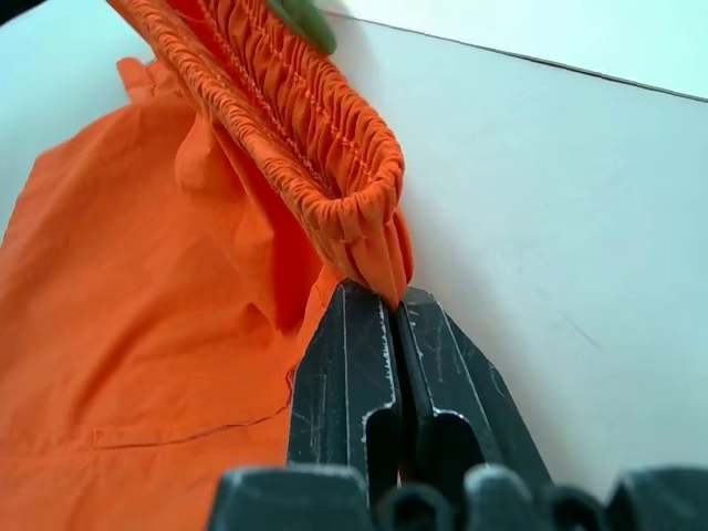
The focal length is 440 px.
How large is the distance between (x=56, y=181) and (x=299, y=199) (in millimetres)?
233

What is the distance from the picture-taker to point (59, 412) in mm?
164

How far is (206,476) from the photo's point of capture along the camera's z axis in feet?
0.459

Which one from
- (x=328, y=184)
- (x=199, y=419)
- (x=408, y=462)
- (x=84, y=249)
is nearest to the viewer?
(x=408, y=462)

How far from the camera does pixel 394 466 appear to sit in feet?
0.201

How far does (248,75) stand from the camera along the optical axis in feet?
0.427

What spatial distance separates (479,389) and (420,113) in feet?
0.603

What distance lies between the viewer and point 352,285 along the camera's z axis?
0.077 meters

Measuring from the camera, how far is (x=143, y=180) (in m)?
0.228

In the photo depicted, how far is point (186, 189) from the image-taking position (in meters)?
0.177

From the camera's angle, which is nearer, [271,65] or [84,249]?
[271,65]

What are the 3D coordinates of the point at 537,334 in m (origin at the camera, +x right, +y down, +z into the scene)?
(0.061, 0.023, 0.141)

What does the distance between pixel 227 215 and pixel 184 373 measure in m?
0.061

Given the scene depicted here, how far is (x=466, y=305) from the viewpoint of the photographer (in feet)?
0.503

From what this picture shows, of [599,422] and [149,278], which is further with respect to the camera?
[149,278]

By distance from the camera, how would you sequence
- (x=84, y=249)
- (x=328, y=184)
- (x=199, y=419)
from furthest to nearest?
(x=84, y=249) → (x=199, y=419) → (x=328, y=184)

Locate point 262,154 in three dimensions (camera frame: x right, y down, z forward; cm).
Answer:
(-1.6, -2.0, 8.1)

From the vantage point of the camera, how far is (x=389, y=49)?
0.854 ft

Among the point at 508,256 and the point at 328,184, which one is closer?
the point at 328,184

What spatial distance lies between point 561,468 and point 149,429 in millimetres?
133

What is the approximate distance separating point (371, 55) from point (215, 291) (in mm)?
175

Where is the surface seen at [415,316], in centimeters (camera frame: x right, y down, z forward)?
(1.1, 0.9, 7.1)
